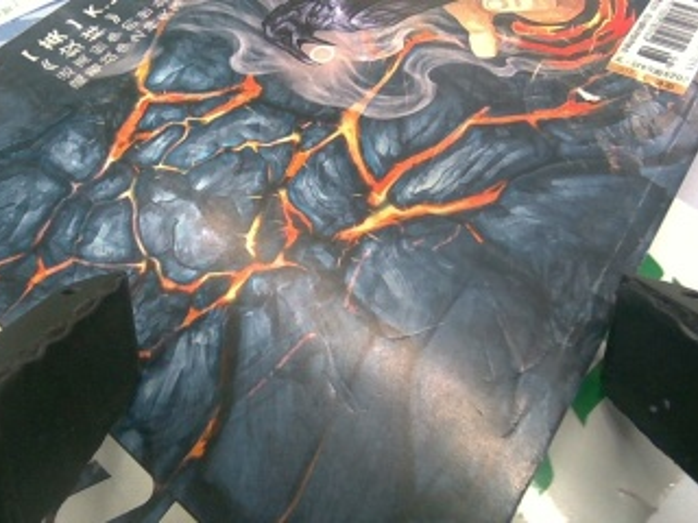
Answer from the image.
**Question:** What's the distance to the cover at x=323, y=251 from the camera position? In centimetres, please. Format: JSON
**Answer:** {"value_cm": 9.4}

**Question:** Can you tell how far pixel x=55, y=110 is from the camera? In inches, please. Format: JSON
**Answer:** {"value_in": 4.7}

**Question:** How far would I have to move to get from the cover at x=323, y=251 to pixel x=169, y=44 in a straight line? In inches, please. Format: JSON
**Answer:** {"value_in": 3.4}

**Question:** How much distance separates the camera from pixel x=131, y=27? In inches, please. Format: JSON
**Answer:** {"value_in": 5.6}

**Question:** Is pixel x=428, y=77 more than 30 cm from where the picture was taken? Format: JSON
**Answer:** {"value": false}

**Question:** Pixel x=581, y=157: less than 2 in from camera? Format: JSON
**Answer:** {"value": false}

